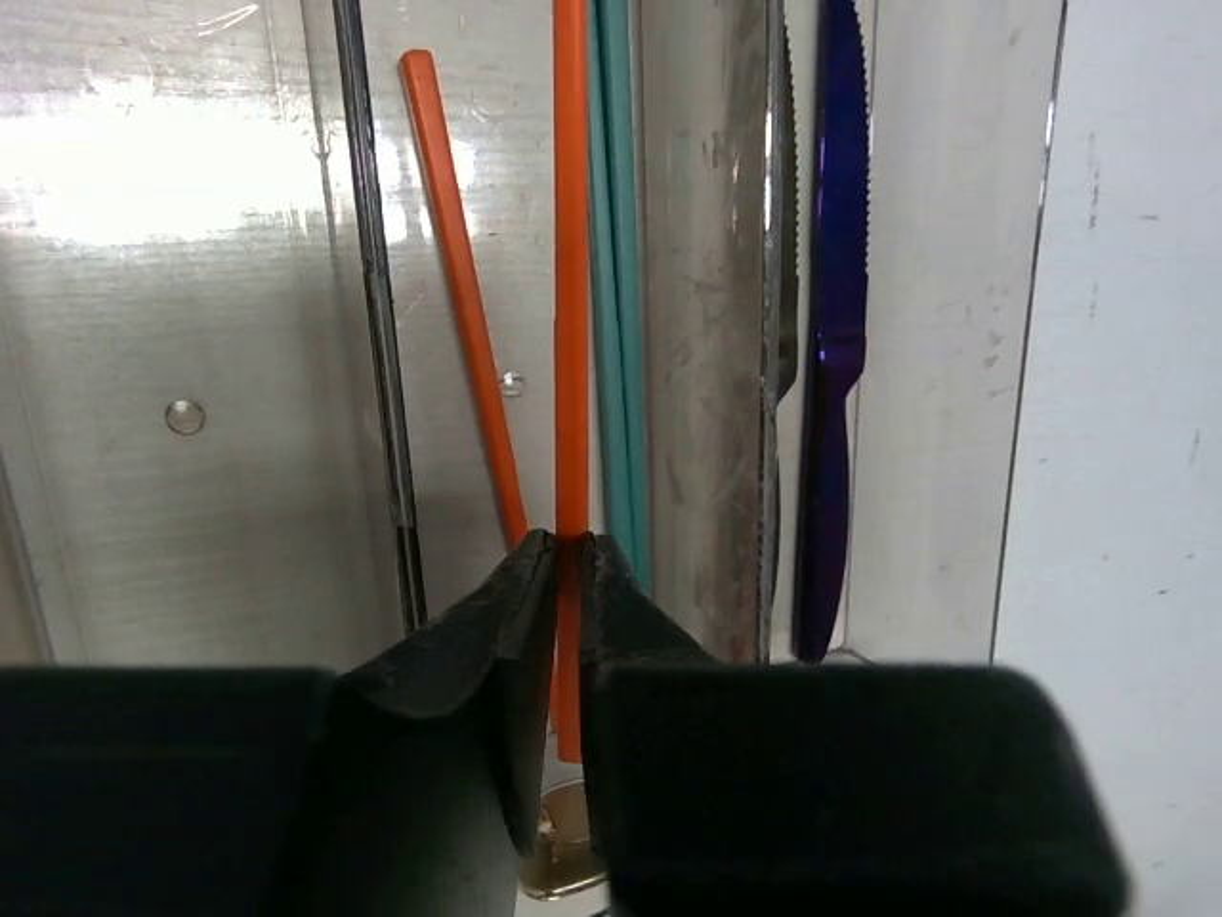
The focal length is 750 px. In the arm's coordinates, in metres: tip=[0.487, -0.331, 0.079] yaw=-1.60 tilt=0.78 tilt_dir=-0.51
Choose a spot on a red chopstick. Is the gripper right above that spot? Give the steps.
Red chopstick: pixel (569, 287)
Spot straight below the gripper: (569, 550)
Gap right in the image ≈ -0.002 m
Gap up in the image ≈ 0.050 m
Image right, in the arm's axes = (cos(yaw), sin(yaw)) = (cos(-1.60), sin(-1.60)) = (-0.029, -1.000)
Image up, in the arm's axes = (-sin(yaw), cos(yaw)) = (1.000, -0.029)
Move = gap right * image right + gap up * image up = -0.002 * (-0.029, -1.000) + 0.050 * (1.000, -0.029) = (0.050, 0.001) m
New position = tip + move = (0.487, -0.331) + (0.050, 0.001) = (0.537, -0.330) m
Distance to move = sqrt(0.050^2 + 0.001^2) = 0.050 m
Lined up (within 0.02 m)? 0.050 >= 0.02, so no
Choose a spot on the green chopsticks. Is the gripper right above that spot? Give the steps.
Green chopsticks: pixel (615, 287)
Spot straight below the gripper: (569, 550)
Gap right in the image ≈ 0.037 m
Gap up in the image ≈ 0.052 m
Image right, in the arm's axes = (cos(yaw), sin(yaw)) = (cos(-1.60), sin(-1.60)) = (-0.029, -1.000)
Image up, in the arm's axes = (-sin(yaw), cos(yaw)) = (1.000, -0.029)
Move = gap right * image right + gap up * image up = 0.037 * (-0.029, -1.000) + 0.052 * (1.000, -0.029) = (0.051, -0.039) m
New position = tip + move = (0.487, -0.331) + (0.051, -0.039) = (0.538, -0.370) m
Distance to move = sqrt(0.051^2 + (-0.039)^2) = 0.064 m
Lined up (within 0.02 m)? 0.064 >= 0.02, so no
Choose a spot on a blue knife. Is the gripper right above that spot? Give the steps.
Blue knife: pixel (835, 325)
Spot straight below the gripper: (569, 550)
Gap right in the image ≈ 0.111 m
Gap up in the image ≈ 0.040 m
Image right, in the arm's axes = (cos(yaw), sin(yaw)) = (cos(-1.60), sin(-1.60)) = (-0.029, -1.000)
Image up, in the arm's axes = (-sin(yaw), cos(yaw)) = (1.000, -0.029)
Move = gap right * image right + gap up * image up = 0.111 * (-0.029, -1.000) + 0.040 * (1.000, -0.029) = (0.037, -0.112) m
New position = tip + move = (0.487, -0.331) + (0.037, -0.112) = (0.524, -0.443) m
Distance to move = sqrt(0.037^2 + (-0.112)^2) = 0.118 m
Lined up (within 0.02 m)? 0.118 >= 0.02, so no
